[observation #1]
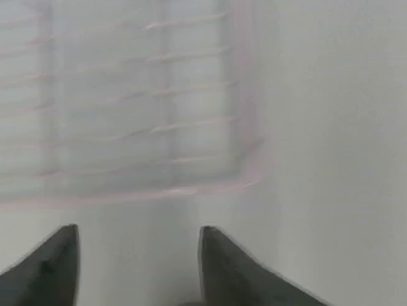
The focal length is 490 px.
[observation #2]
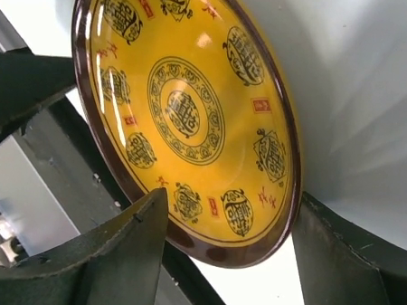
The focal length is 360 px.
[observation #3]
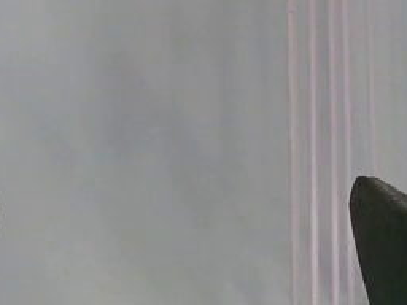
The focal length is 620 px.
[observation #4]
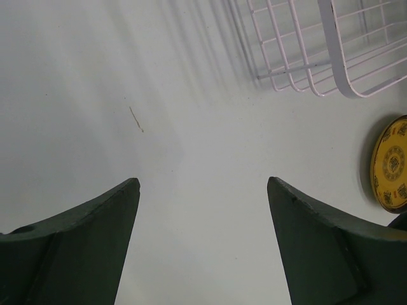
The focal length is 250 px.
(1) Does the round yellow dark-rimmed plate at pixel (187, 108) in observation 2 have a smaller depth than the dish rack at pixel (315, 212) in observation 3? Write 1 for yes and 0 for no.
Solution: 1
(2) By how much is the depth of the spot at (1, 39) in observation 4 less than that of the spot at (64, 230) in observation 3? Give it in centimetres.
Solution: 18.8
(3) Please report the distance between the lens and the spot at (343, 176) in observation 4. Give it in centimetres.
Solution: 35.6
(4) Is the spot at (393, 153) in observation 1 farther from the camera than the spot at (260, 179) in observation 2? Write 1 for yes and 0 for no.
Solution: 1
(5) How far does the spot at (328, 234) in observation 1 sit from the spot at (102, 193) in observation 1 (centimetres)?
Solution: 19.3
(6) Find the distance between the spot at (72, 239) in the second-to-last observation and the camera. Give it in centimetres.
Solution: 37.3
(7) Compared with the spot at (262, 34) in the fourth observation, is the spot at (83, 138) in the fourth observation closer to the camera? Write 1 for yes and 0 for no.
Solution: 1
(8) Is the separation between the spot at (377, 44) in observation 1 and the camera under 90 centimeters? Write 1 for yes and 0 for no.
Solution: 1
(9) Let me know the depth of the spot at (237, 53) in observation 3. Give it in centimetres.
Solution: 33.6
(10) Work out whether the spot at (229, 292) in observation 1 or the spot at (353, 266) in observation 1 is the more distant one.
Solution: spot at (353, 266) in observation 1
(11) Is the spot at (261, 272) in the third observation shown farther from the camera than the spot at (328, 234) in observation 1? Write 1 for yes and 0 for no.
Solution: 0
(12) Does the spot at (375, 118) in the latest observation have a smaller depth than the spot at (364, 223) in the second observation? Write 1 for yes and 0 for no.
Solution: 0
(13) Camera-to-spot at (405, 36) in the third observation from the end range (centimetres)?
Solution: 9.4
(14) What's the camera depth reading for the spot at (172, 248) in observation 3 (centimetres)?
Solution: 35.6
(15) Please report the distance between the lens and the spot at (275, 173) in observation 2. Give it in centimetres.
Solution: 13.8
